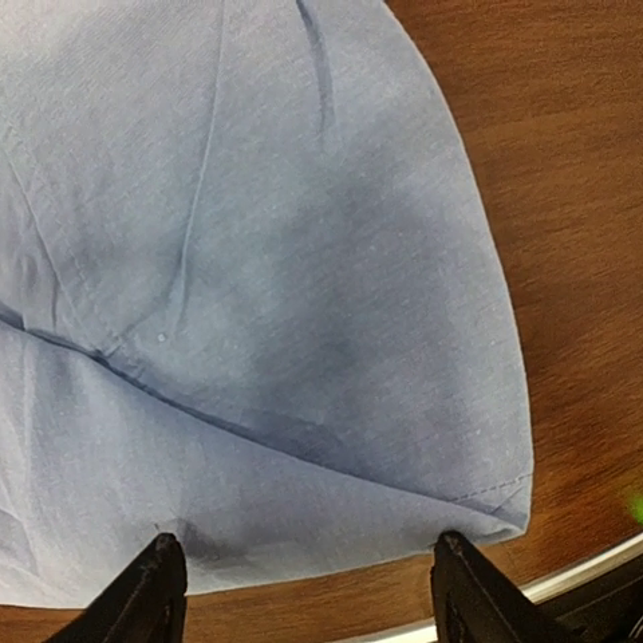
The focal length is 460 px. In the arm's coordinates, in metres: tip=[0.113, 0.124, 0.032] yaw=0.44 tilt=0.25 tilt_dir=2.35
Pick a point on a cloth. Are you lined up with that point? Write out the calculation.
Cloth: pixel (185, 287)
Where the gripper would land: (311, 544)
Error right in the picture ≈ -0.028 m
Error up in the picture ≈ 0.060 m
Picture right, in the arm's axes = (cos(yaw), sin(yaw)) = (cos(0.44), sin(0.44)) = (0.905, 0.426)
Picture up, in the arm's axes = (-sin(yaw), cos(yaw)) = (-0.426, 0.905)
Move = error right · picture right + error up · picture up = -0.028 · (0.905, 0.426) + 0.060 · (-0.426, 0.905) = (-0.051, 0.042) m
New position = tip + move = (0.113, 0.124) + (-0.051, 0.042) = (0.062, 0.166) m
Length of the move = √((-0.051)² + 0.042²) = 0.066 m
Lined up (within 0.02 m)? 0.066 ≥ 0.02, so no
